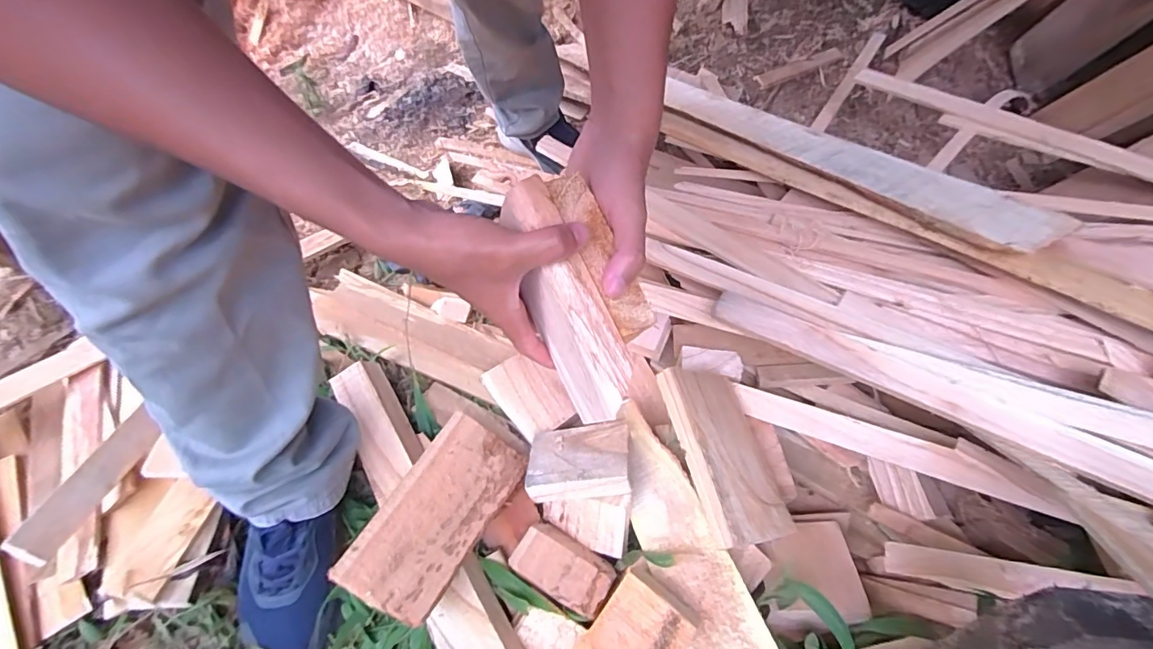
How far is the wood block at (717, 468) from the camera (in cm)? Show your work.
Opposite edges: (677, 366), (754, 544)
Actual size ≈ 23.5 cm
Apparent size = √((754 − 677)² + (544 − 366)²) = 194 px
Focal length ≈ 510 px
Distance = focal length × actual size ÷ apparent size = 510 × 23.5 ÷ 194 = 61.8 cm
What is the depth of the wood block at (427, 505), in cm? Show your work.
Opposite edges: (495, 432), (369, 606)
Actual size ≈ 23.5 cm
Apparent size = √((495 − 369)² + (606 − 432)²) = 215 px
Distance = focal length × actual size ÷ apparent size = 510 × 23.5 ÷ 215 = 55.7 cm
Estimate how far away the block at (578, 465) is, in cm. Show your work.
Opposite edges: (528, 463), (628, 463)
Actual size ≈ 12.5 cm
Apparent size = 628 − 528 = 100 px
Distance = focal length × actual size ÷ apparent size = 510 × 12.5 ÷ 100 = 63.8 cm
